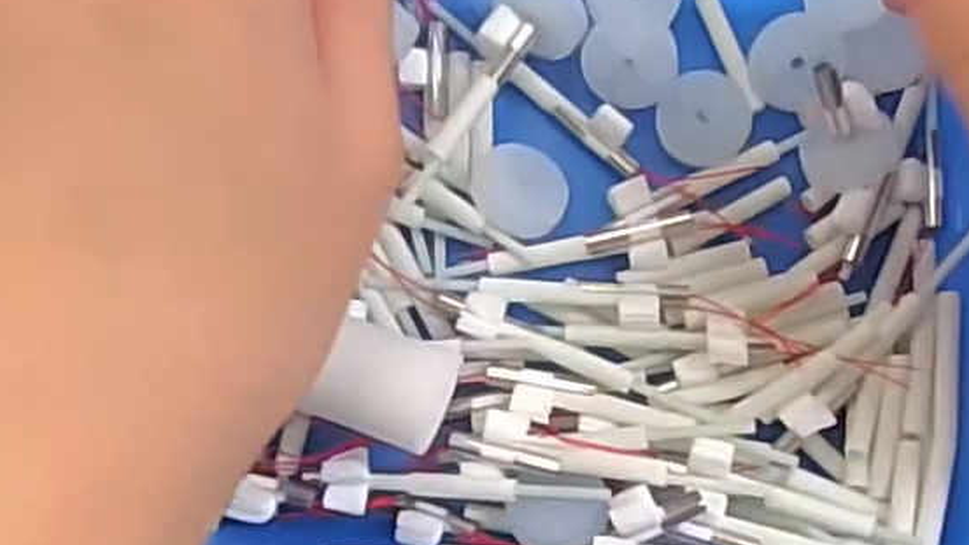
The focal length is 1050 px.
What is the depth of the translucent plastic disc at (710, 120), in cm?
23.8
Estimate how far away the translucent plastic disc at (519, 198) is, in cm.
22.7
